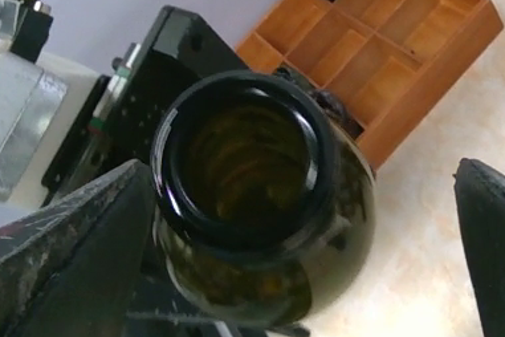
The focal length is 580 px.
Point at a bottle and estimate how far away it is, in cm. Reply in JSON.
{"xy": [263, 174], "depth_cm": 19.5}
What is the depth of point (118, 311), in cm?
12.0
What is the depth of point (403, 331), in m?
0.479
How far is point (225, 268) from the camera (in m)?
0.172
